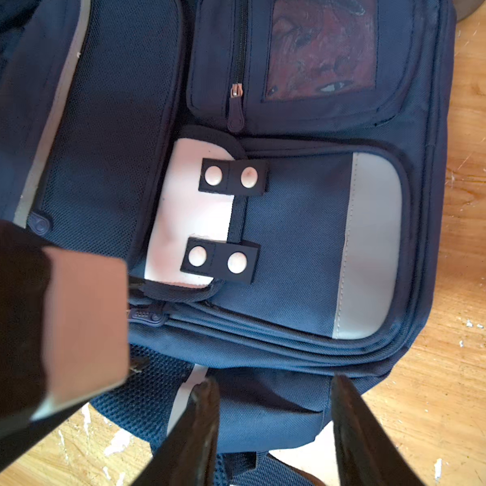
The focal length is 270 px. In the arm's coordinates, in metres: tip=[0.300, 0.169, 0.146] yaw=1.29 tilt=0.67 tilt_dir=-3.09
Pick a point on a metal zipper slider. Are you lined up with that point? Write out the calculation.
Metal zipper slider: pixel (235, 122)
Going straight down, the gripper lands at: (305, 342)
Error right in the image ≈ -0.049 m
Error up in the image ≈ 0.143 m
Image right, in the arm's axes = (cos(yaw), sin(yaw)) = (cos(1.29), sin(1.29)) = (0.277, 0.961)
Image up, in the arm's axes = (-sin(yaw), cos(yaw)) = (-0.961, 0.277)
Move = error right × image right + error up × image up = -0.049 × (0.277, 0.961) + 0.143 × (-0.961, 0.277) = (-0.151, -0.007) m
New position = tip + move = (0.300, 0.169) + (-0.151, -0.007) = (0.149, 0.162) m
Distance to move = √((-0.151)² + (-0.007)²) = 0.151 m
Lined up (within 0.02 m)? 0.151 ≥ 0.02, so no
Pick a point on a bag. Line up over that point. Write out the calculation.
Bag: pixel (259, 189)
Going straight down, the gripper lands at: (305, 342)
Error right in the image ≈ -0.030 m
Error up in the image ≈ 0.092 m
Image right, in the arm's axes = (cos(yaw), sin(yaw)) = (cos(1.29), sin(1.29)) = (0.277, 0.961)
Image up, in the arm's axes = (-sin(yaw), cos(yaw)) = (-0.961, 0.277)
Move = error right × image right + error up × image up = -0.030 × (0.277, 0.961) + 0.092 × (-0.961, 0.277) = (-0.097, -0.003) m
New position = tip + move = (0.300, 0.169) + (-0.097, -0.003) = (0.203, 0.166) m
Distance to move = √((-0.097)² + (-0.003)²) = 0.097 m
Lined up before the move (within 0.02 m)? 0.097 ≥ 0.02, so no
